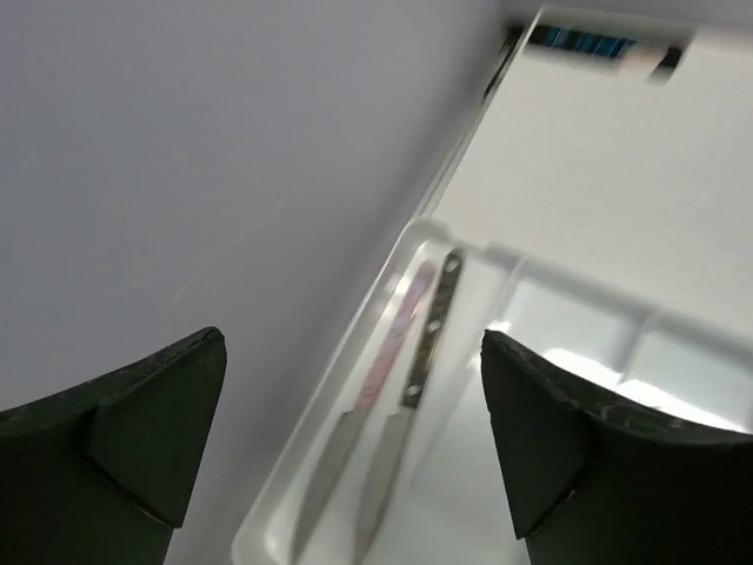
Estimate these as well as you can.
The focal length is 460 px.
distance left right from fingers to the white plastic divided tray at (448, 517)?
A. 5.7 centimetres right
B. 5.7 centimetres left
A. 5.7 centimetres right
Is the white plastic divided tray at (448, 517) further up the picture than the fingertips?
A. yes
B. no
B. no
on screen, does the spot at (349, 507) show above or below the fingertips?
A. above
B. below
B. below
